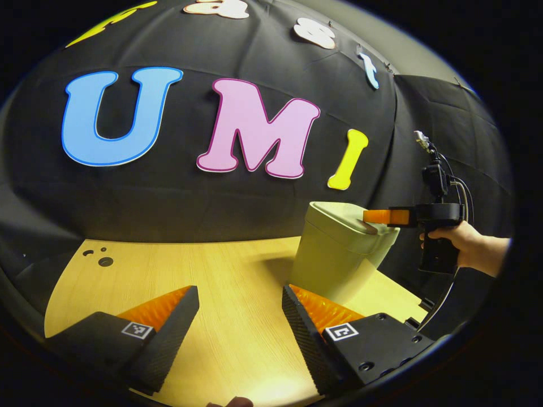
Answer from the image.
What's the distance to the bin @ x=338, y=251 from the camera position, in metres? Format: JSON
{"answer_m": 0.365}

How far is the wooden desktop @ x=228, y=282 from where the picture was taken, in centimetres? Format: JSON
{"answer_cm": 45.7}

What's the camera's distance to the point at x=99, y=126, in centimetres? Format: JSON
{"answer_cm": 24.5}

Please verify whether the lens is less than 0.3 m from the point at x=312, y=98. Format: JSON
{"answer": false}

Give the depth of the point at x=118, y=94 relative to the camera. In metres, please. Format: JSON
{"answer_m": 0.233}

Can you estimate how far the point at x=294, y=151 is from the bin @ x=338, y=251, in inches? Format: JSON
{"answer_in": 14.7}

